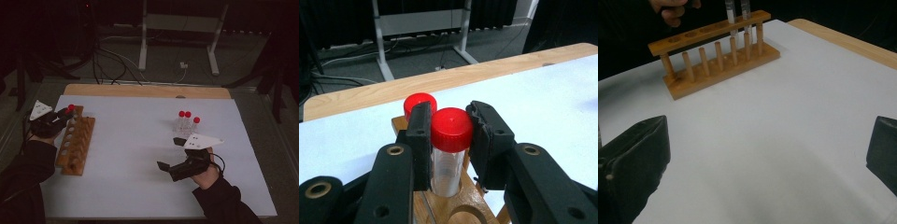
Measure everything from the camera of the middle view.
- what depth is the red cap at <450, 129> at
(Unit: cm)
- Approximately 8.6 centimeters
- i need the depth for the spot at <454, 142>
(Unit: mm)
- Approximately 86 millimeters
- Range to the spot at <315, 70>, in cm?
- Approximately 152.9 centimeters
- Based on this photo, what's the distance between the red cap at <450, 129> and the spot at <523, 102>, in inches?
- Approximately 12.1 inches
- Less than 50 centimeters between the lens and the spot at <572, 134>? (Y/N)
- Y
